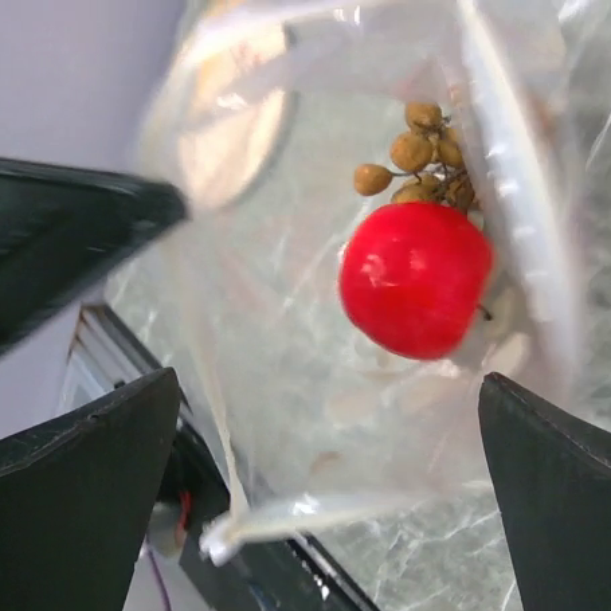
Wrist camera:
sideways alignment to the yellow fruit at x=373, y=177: right: 2.3 cm
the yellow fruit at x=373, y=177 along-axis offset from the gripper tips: 20.0 cm
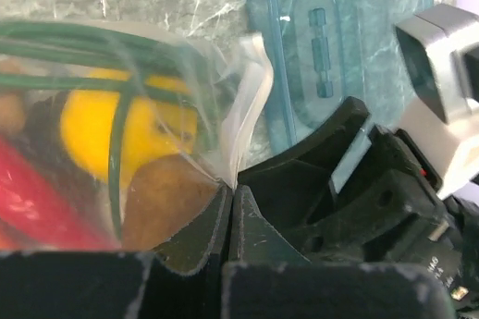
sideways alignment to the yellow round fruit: left: 11.6 cm
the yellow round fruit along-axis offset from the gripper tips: 10.9 cm
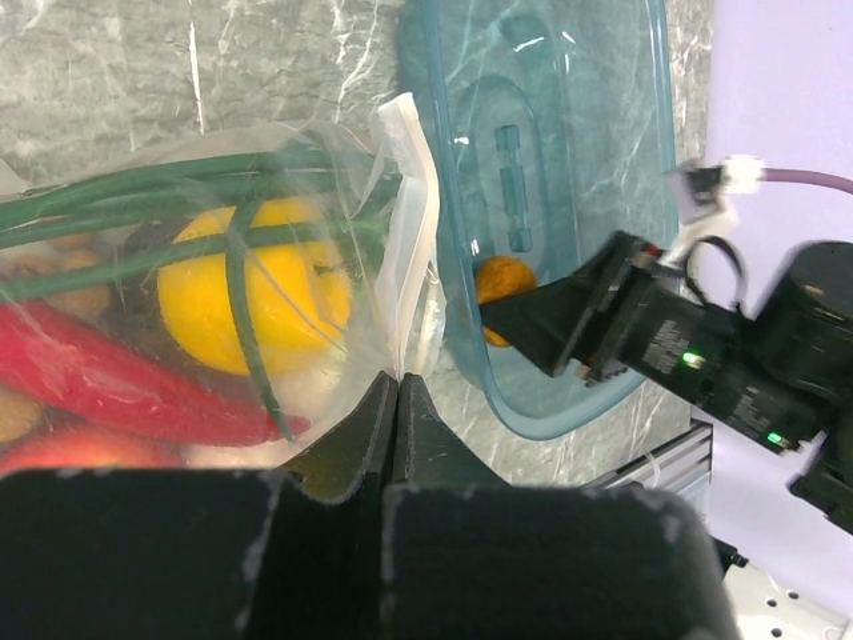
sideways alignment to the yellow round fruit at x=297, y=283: left: 6.1 cm
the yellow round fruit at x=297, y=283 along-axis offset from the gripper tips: 10.5 cm
